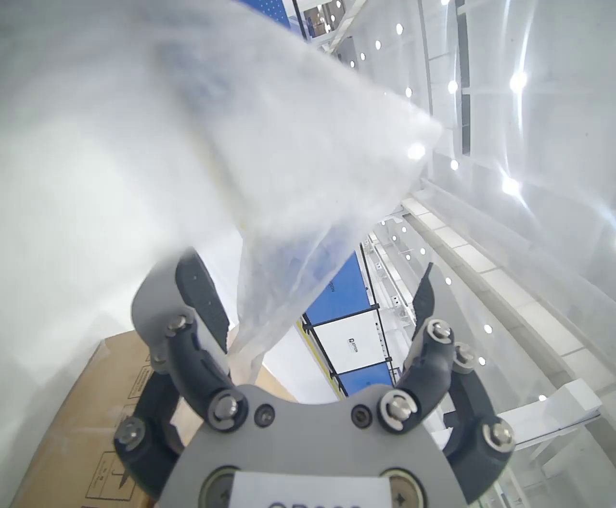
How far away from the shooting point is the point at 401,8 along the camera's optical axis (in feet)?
15.356

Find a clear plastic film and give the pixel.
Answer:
[288, 169]

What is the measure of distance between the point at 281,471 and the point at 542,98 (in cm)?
563.1

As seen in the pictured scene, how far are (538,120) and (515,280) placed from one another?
10.438 feet

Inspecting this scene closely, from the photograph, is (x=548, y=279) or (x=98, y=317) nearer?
(x=98, y=317)

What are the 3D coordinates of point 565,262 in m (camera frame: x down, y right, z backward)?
(0.142, 4.407, -3.714)

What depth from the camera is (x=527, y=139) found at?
12.683 ft

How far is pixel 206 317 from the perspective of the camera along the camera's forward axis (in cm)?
9.1

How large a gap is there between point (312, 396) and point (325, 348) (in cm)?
95.1

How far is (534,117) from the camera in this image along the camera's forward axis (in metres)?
3.600

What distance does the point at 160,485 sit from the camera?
0.055m

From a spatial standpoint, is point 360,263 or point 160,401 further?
point 360,263

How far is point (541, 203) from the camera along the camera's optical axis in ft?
12.907

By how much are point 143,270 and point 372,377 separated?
461.1cm

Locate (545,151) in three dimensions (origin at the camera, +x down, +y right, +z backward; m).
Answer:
(-1.755, 3.947, -3.595)

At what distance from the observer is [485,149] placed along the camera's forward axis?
4.830 metres

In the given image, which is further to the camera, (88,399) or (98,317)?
(98,317)

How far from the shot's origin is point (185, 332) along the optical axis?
7.5cm
